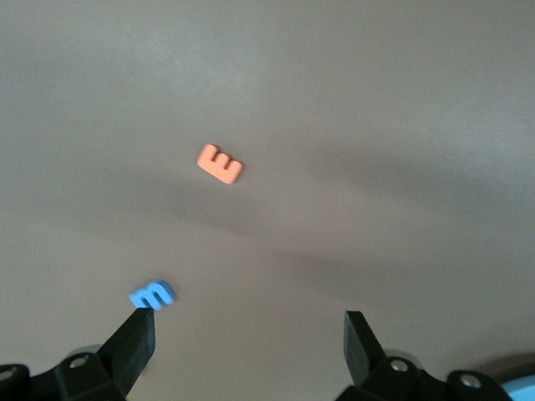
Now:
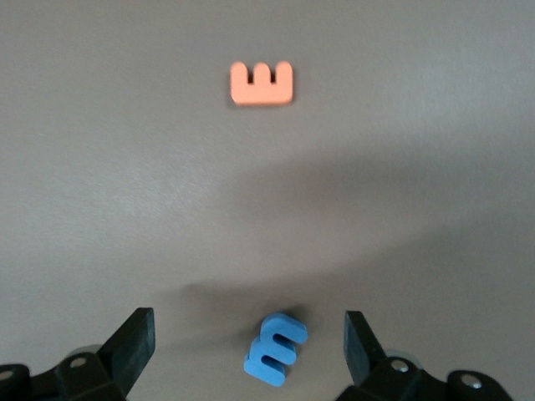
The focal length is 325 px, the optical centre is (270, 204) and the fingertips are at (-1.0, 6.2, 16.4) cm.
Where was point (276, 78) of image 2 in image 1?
[228, 166]
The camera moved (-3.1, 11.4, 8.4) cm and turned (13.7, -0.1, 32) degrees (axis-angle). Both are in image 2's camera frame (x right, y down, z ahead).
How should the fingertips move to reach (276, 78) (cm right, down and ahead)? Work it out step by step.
Same point in image 1: (228, 166)
Lens distortion: small
With the camera's turn undone = (228, 166) rotated by (-13.7, 0.1, -32) degrees = (236, 268)
Disparity in y = 268 − 78 = 190 px
Pixels from centre = 268 − 204 = 64 px
Depth = (focal length × move down − pixels from centre × move ahead) / disparity = (325 × 11.4 − 64 × 8.4) / 190 = (3705 − 537.6) / 190 = 3167.4 / 190 = 16.7 cm
Right of the camera = (x − centre x) × depth / focal length = (276 − 270) × 16.7 / 325 = 0.3 cm
Down from the camera = (y − centre y) × depth / focal length = (78 − 204) × 16.7 / 325 = -6.5 cm
From the fingertips = (right, down, depth) − fingertips = (0.3, -6.5, 16.7) − (-1.0, 6.2, 16.4) = (1.3, -12.7, 0.3) cm
Is that point where the fingertips would close? no
